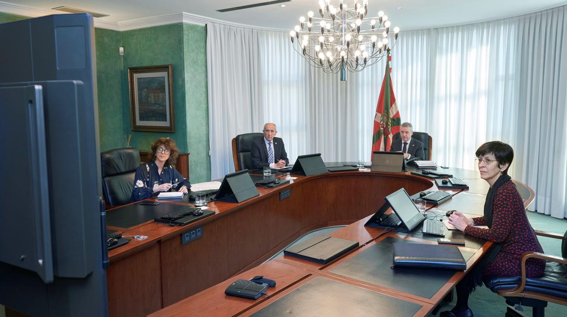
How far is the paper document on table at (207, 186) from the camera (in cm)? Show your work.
Endpoints: (190, 187), (220, 184)
Physical span ≈ 28.7 cm
Apparent span = sqrt((220 - 190)^2 + (187 - 184)^2) = 30 px
Focal length ≈ 420 px
Distance = focal length * physical span / apparent span = 420 * 28.7 / 30 = 401.8 cm
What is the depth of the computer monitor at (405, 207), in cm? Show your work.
Endpoints: (393, 192), (418, 225)
Physical span ≈ 27.7 cm
Apparent span = sqrt((418 - 393)^2 + (225 - 192)^2) = 41 px
Distance = focal length * physical span / apparent span = 420 * 27.7 / 41 = 283.8 cm
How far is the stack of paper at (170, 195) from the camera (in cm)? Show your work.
Endpoints: (157, 196), (183, 194)
Physical span ≈ 22.7 cm
Apparent span = sqrt((183 - 157)^2 + (196 - 194)^2) = 26 px
Distance = focal length * physical span / apparent span = 420 * 22.7 / 26 = 366.7 cm
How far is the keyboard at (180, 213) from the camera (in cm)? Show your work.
Endpoints: (158, 218), (202, 209)
Physical span ≈ 32.2 cm
Apparent span = sqrt((202 - 158)^2 + (218 - 209)^2) = 45 px
Distance = focal length * physical span / apparent span = 420 * 32.2 / 45 = 300.5 cm
